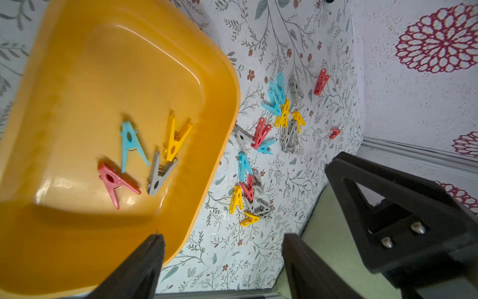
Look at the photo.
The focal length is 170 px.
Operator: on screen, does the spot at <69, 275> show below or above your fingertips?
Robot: The spot at <69, 275> appears below the fingertips in the image.
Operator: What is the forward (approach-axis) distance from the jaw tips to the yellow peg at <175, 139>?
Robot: Estimated 0.138 metres.
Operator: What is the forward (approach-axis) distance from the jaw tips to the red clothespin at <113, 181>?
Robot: Estimated 0.089 metres.
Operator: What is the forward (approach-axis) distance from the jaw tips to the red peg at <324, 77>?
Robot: Estimated 0.374 metres.
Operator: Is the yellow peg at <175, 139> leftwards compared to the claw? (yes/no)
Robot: Yes.
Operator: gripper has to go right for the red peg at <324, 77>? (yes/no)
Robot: Yes.
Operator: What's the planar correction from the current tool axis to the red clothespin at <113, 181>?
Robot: You'd move 0.126 metres to the left and 0.027 metres down.
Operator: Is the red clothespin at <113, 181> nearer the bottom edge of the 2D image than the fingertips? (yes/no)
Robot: No.
